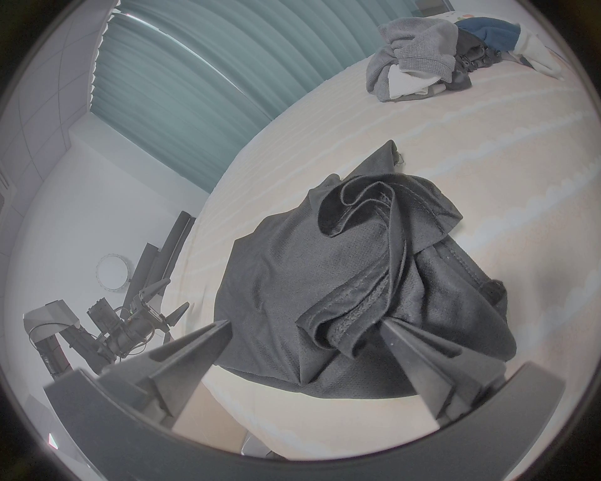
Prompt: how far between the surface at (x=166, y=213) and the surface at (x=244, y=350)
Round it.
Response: Just about 2.7 m.

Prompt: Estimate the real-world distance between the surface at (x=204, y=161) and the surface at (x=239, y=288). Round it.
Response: About 2.3 m.

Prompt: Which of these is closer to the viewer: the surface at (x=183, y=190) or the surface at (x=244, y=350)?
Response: Closer: the surface at (x=244, y=350)

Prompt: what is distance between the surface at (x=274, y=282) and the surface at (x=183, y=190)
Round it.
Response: Roughly 2.7 m.

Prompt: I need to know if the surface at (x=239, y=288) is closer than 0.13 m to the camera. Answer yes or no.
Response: no

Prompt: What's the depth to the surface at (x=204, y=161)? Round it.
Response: The surface at (x=204, y=161) sits about 1.8 m away.

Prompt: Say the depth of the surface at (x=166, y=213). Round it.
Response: Roughly 2.0 m.

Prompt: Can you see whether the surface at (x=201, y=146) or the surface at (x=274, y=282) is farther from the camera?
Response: The surface at (x=201, y=146), it's more distant.

